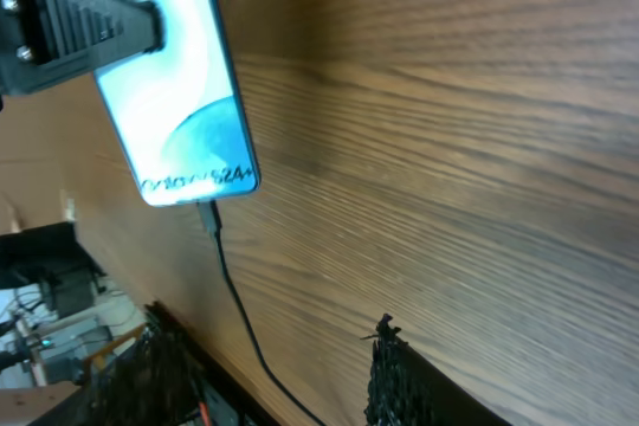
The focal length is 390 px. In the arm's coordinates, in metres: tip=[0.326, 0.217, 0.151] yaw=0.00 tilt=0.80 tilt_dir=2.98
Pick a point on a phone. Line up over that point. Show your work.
Phone: pixel (170, 95)
Where the gripper would land: (498, 212)
Error right in the image ≈ -0.124 m
Error up in the image ≈ 0.059 m
Image right, in the arm's axes = (cos(yaw), sin(yaw)) = (cos(0.00), sin(0.00)) = (1.000, 0.000)
Image up, in the arm's axes = (-sin(yaw), cos(yaw)) = (0.000, 1.000)
Move = error right · image right + error up · image up = -0.124 · (1.000, 0.000) + 0.059 · (0.000, 1.000) = (-0.124, 0.059) m
New position = tip + move = (0.326, 0.217) + (-0.124, 0.059) = (0.202, 0.276) m
Length of the move = √((-0.124)² + 0.059²) = 0.137 m
Lined up already (within 0.02 m)? 0.137 ≥ 0.02, so no
